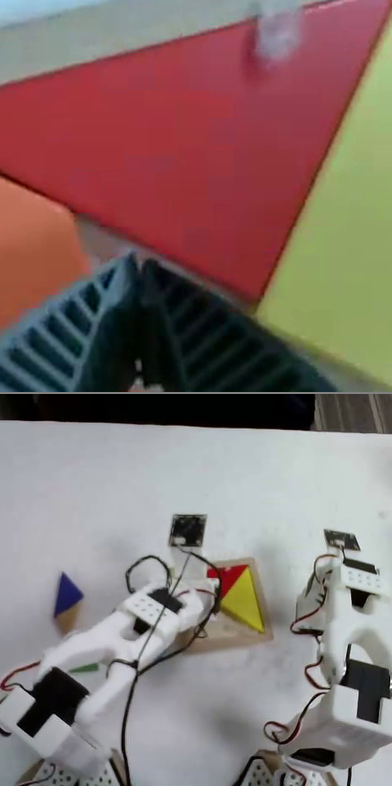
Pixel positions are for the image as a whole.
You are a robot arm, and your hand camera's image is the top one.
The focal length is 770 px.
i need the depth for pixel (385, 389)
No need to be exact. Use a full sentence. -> From where the picture was taken, pixel (385, 389) is about 15 cm away.
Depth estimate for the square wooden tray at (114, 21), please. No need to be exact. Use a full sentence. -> The depth at the square wooden tray at (114, 21) is 13 cm.
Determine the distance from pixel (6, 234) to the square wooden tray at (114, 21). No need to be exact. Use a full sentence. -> The distance separating pixel (6, 234) and the square wooden tray at (114, 21) is roughly 4 cm.
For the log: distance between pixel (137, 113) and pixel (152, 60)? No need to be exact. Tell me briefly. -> Pixel (137, 113) and pixel (152, 60) sit about 1 cm from each other.
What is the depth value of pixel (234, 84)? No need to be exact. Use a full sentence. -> Seen from the camera, pixel (234, 84) lies at a depth of 14 cm.
